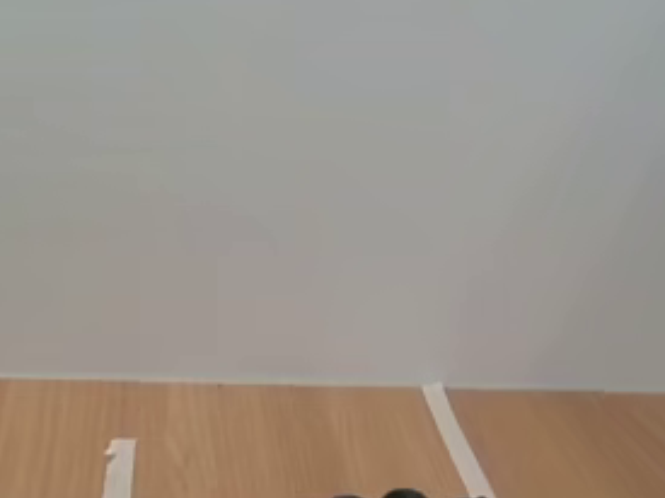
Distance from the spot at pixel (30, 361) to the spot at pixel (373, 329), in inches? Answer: 7.1 inches.
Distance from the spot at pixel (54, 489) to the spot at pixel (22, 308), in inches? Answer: 4.4 inches.
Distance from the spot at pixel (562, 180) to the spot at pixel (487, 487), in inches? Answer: 6.4 inches.
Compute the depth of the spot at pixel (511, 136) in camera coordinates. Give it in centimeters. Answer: 47.3 centimeters.
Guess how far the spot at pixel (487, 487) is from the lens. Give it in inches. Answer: 16.5 inches.
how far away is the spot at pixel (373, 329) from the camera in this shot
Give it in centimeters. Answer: 49.5 centimeters.
